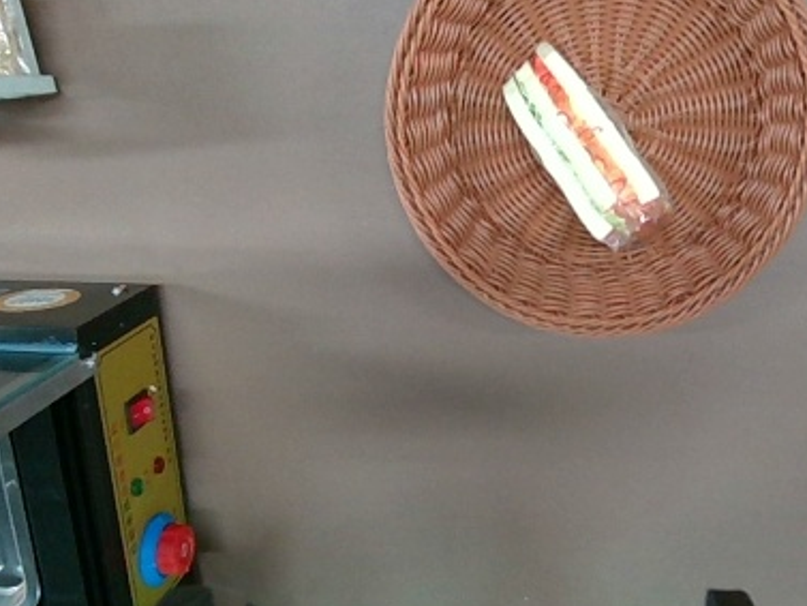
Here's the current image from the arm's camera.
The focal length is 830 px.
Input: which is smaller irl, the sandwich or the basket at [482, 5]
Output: the sandwich
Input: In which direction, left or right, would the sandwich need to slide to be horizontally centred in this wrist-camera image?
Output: left
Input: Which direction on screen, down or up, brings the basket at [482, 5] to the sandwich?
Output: down
